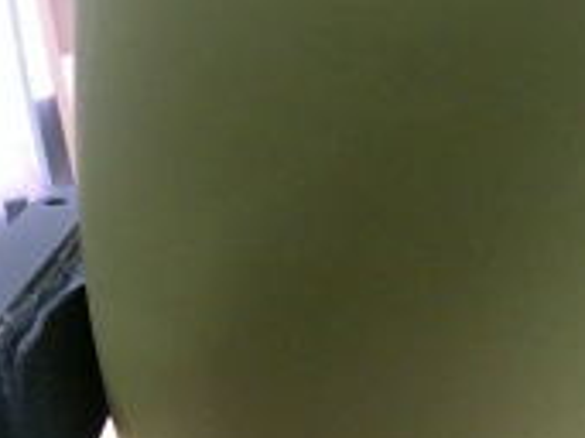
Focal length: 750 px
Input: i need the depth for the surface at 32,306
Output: 0.076 m
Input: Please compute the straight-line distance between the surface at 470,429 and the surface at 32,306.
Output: 0.044 m
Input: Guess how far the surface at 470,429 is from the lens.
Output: 0.060 m
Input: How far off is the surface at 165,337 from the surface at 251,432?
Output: 0.011 m
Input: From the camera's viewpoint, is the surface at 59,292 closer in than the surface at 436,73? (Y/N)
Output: N
